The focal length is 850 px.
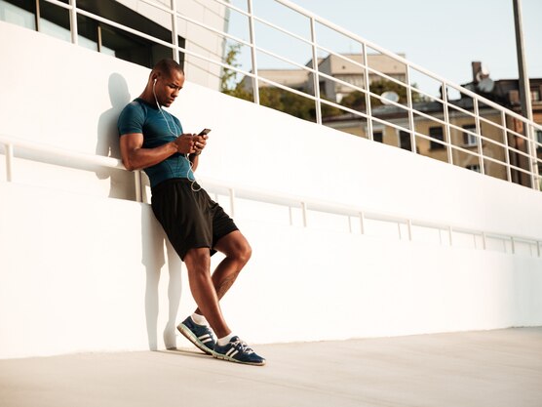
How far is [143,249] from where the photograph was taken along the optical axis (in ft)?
17.0

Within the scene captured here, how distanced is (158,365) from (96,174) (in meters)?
1.51

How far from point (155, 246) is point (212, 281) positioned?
49 centimetres

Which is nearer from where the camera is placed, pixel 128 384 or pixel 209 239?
pixel 128 384

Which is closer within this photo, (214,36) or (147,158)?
(147,158)

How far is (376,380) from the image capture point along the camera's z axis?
15.2 feet

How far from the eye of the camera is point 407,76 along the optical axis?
10.5 meters

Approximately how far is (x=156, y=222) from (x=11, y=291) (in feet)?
4.21

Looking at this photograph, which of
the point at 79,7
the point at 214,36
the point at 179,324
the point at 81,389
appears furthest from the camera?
the point at 214,36

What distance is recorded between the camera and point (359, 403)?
3.83m

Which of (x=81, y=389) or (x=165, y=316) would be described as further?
(x=165, y=316)

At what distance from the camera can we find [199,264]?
496 cm

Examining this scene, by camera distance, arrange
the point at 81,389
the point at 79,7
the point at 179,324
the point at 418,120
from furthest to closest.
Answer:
the point at 418,120 > the point at 79,7 > the point at 179,324 > the point at 81,389

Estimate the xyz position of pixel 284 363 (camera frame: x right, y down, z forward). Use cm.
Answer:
(8, 94, 498)

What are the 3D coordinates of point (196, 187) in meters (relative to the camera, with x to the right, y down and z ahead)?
(-0.46, -0.10, 5.25)

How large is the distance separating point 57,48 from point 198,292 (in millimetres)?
1756

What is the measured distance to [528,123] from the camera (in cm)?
1392

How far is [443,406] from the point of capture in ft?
13.0

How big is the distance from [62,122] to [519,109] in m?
54.6

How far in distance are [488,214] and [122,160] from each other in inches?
288

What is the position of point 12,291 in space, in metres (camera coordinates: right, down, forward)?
(-1.28, 0.43, 4.22)

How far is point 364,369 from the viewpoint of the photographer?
504 cm

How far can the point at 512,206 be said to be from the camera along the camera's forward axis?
12184 mm
